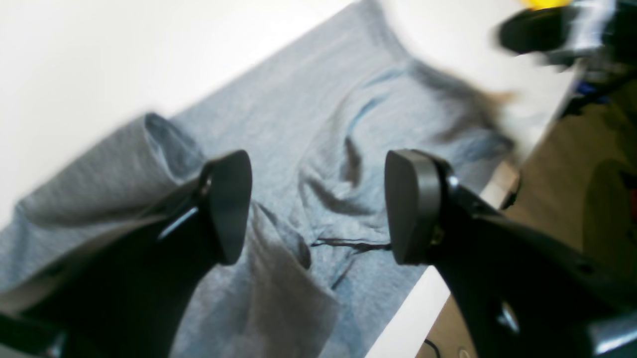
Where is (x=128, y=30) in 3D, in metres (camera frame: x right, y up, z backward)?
(-0.161, 0.125, -0.220)

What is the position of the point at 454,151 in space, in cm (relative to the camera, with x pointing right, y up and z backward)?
(13.3, 3.1, -27.6)

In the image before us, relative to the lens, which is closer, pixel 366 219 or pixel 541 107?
pixel 366 219

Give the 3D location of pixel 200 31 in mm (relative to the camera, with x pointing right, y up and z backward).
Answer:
(-109, 132, -237)

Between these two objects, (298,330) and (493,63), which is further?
(493,63)

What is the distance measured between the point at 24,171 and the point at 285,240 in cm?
17.8

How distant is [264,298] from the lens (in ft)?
0.612

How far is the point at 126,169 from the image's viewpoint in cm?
18.3

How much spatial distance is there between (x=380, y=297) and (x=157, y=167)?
0.620 ft

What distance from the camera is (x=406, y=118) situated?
27.6 centimetres

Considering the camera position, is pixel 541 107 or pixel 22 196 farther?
pixel 541 107

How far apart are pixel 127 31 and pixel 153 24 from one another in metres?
0.021

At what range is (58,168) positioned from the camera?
178 mm

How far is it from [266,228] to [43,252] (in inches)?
5.41

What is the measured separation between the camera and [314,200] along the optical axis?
21.6 centimetres

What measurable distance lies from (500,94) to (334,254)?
0.976 ft

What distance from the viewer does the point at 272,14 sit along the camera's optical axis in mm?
263

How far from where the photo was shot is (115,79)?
0.206 metres

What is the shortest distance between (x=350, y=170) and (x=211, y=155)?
11.2cm

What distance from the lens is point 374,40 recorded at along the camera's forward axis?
0.998 ft

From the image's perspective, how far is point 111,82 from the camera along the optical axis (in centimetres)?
20.4
